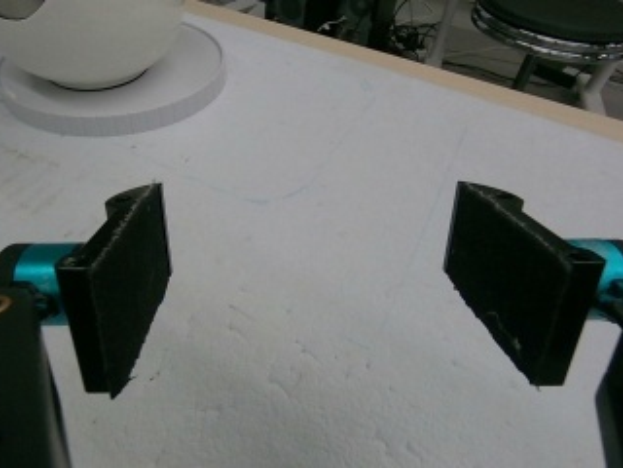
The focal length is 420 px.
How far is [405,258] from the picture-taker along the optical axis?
0.741 feet

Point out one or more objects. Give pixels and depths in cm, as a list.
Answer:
- white egg-shaped bowl (80, 38): 23.0 cm
- black stool (557, 24): 82.3 cm

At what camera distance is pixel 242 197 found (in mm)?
242

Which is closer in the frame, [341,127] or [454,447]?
[454,447]

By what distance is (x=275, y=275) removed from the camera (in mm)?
208

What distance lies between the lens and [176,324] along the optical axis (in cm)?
18.4

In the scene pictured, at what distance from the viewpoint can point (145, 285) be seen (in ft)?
0.29

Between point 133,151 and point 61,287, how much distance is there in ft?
0.70

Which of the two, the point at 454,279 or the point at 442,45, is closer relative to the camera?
the point at 454,279

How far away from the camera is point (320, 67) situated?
0.36 metres

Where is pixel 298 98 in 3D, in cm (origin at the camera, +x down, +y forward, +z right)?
(-10.3, 32.4, -1.0)

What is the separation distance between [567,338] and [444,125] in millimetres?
260

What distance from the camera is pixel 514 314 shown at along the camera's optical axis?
8.8 centimetres

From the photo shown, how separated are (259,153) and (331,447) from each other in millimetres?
180

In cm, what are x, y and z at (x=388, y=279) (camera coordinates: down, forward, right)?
(2.3, 21.5, 3.8)

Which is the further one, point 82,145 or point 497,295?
point 82,145

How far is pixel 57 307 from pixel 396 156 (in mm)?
242

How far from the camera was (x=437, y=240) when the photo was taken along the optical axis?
0.778ft
